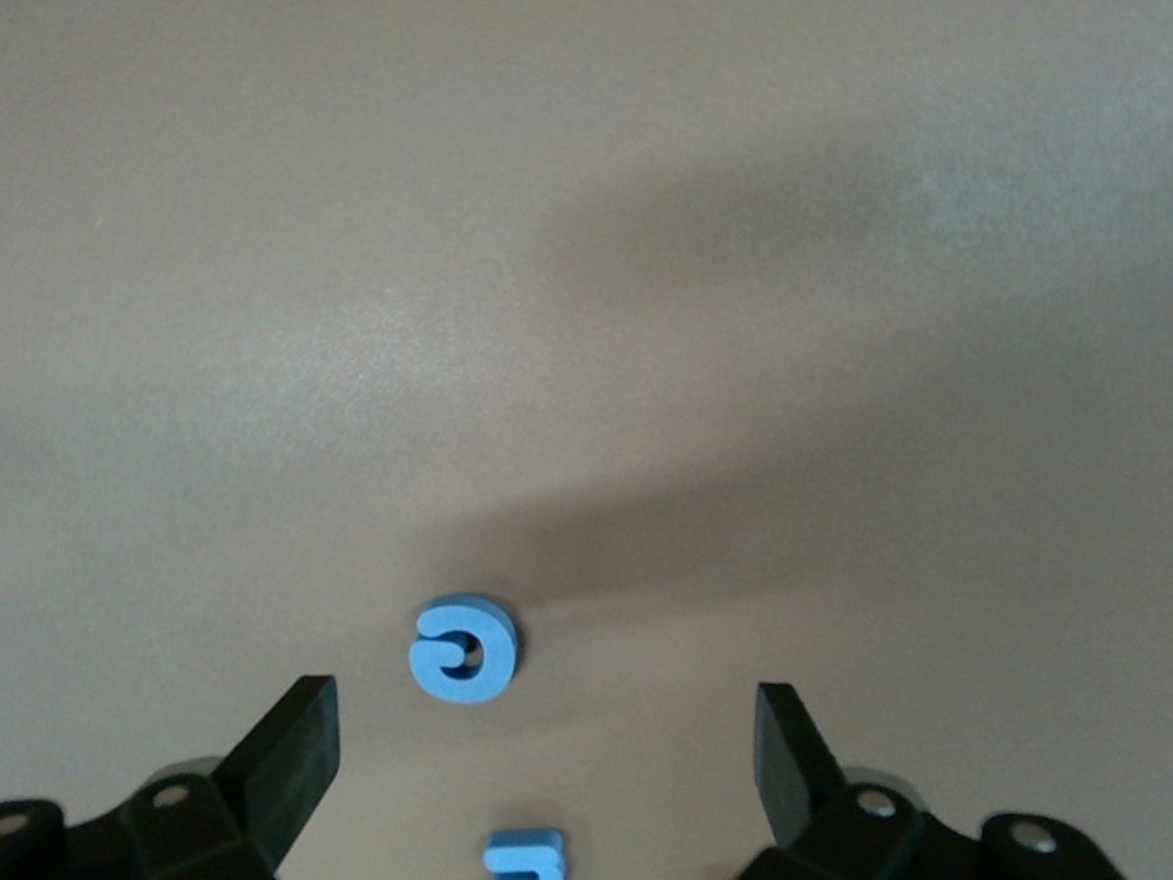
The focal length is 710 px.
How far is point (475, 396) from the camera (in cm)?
20.1
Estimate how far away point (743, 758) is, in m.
0.22
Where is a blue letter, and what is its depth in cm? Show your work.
Position in the image: (460, 649)
Endpoints: (409, 649), (521, 649)
Span in pixels = 521 − 409 = 112 px
True span ≈ 3.4 cm
Depth = focal length × true span / span in pixels = 710 × 3.4 / 112 = 21.6 cm
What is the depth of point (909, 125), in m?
0.18
